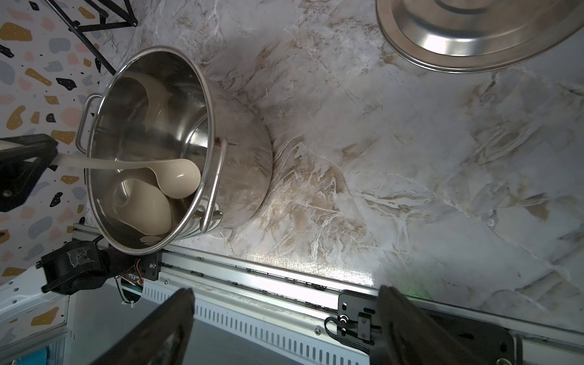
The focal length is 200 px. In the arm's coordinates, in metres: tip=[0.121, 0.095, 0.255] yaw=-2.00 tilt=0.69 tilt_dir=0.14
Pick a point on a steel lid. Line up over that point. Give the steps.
Steel lid: at (453, 36)
Where the gripper would land: (353, 232)
Gap right in the picture ≈ 0.138 m
Gap up in the picture ≈ 0.252 m
Picture right, in the arm's axes = (cos(yaw), sin(yaw)) = (cos(-2.00), sin(-2.00)) = (-0.416, -0.909)
Picture up, in the arm's axes = (-sin(yaw), cos(yaw)) = (0.909, -0.416)
Move = gap right · picture right + gap up · picture up = 0.138 · (-0.416, -0.909) + 0.252 · (0.909, -0.416) = (0.172, -0.230) m
New position = tip + move = (0.121, 0.095) + (0.172, -0.230) = (0.293, -0.135) m
Length of the move = √(0.172² + (-0.230)²) = 0.287 m
Lined up before moving (within 0.02 m)? 0.287 ≥ 0.02, so no
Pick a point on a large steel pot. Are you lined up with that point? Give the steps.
Large steel pot: at (134, 132)
Where the gripper would land: (353, 232)
Gap right in the picture ≈ -0.362 m
Gap up in the picture ≈ 0.159 m
Picture right, in the arm's axes = (cos(yaw), sin(yaw)) = (cos(-2.00), sin(-2.00)) = (-0.416, -0.909)
Picture up, in the arm's axes = (-sin(yaw), cos(yaw)) = (0.909, -0.416)
Move = gap right · picture right + gap up · picture up = -0.362 · (-0.416, -0.909) + 0.159 · (0.909, -0.416) = (0.295, 0.263) m
New position = tip + move = (0.121, 0.095) + (0.295, 0.263) = (0.416, 0.358) m
Length of the move = √(0.295² + 0.263²) = 0.395 m
Lined up (within 0.02 m)? 0.395 ≥ 0.02, so no
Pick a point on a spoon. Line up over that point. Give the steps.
Spoon: at (177, 172)
Where the gripper would land: (353, 232)
Gap right in the picture ≈ -0.303 m
Gap up in the picture ≈ 0.092 m
Picture right, in the arm's axes = (cos(yaw), sin(yaw)) = (cos(-2.00), sin(-2.00)) = (-0.416, -0.909)
Picture up, in the arm's axes = (-sin(yaw), cos(yaw)) = (0.909, -0.416)
Move = gap right · picture right + gap up · picture up = -0.303 · (-0.416, -0.909) + 0.092 · (0.909, -0.416) = (0.210, 0.237) m
New position = tip + move = (0.121, 0.095) + (0.210, 0.237) = (0.331, 0.332) m
Length of the move = √(0.210² + 0.237²) = 0.317 m
Lined up before moving (within 0.02 m)? 0.317 ≥ 0.02, so no
